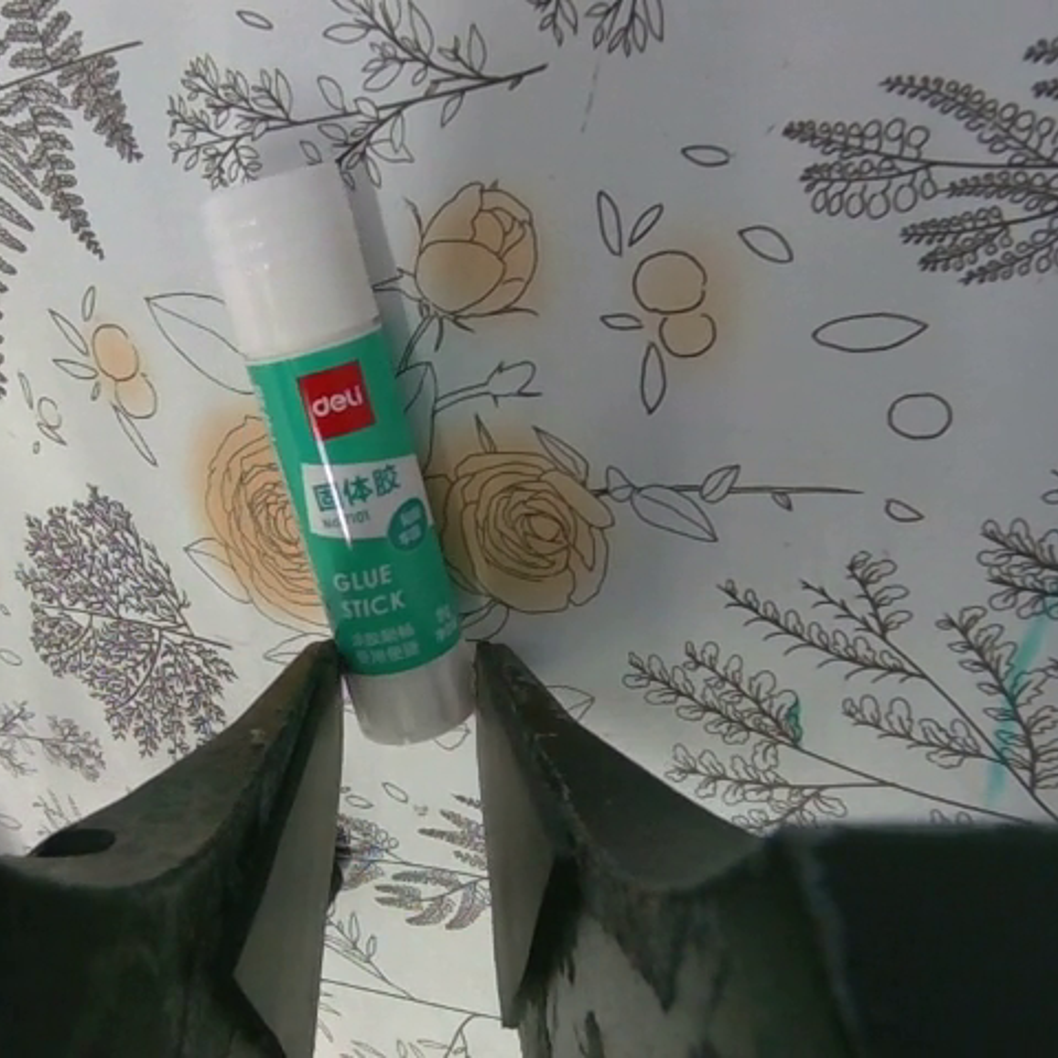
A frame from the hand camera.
Find the true width of the glue stick seen at (278, 221). [cm] Just the number. -> 1.9
Tell me how long the glue stick seen at (278, 221) is, end to end. [cm] Just the number. -> 8.3
what depth is the glue stick seen at (278, 221) at
[cm] Just the number. -> 12.5
